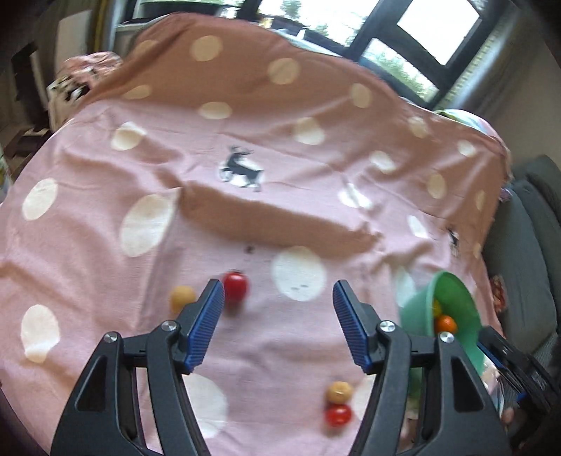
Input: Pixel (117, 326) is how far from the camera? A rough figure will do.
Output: Roughly 12 cm
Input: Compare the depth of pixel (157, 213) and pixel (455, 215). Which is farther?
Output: Pixel (455, 215)
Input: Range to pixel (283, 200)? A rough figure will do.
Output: Roughly 28 cm
